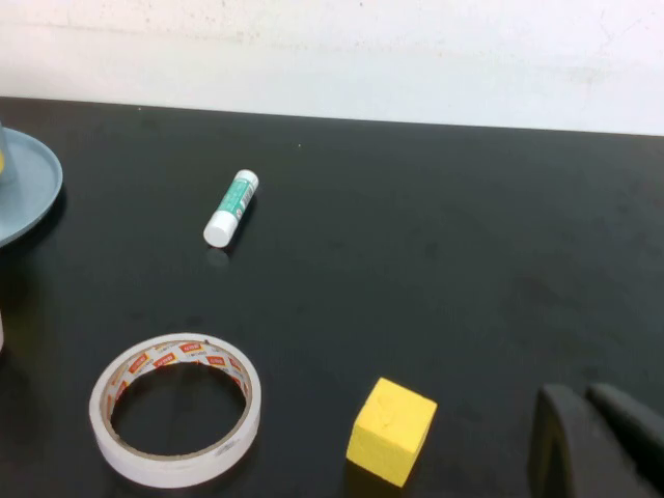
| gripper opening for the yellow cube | 0.036 m |
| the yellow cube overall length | 0.050 m |
